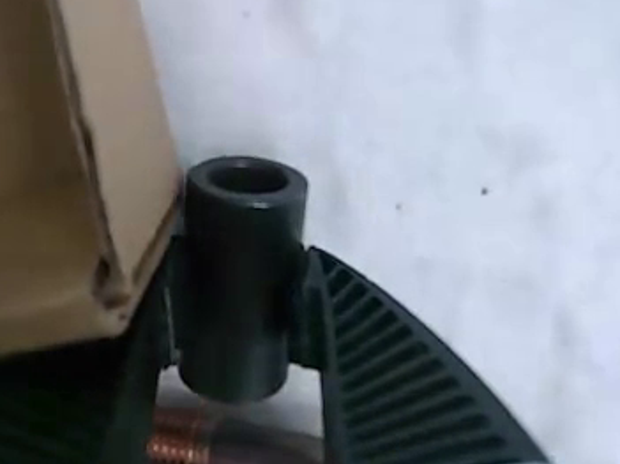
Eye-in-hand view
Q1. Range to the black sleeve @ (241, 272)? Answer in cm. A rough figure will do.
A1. 11

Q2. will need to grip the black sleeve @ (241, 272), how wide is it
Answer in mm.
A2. 19

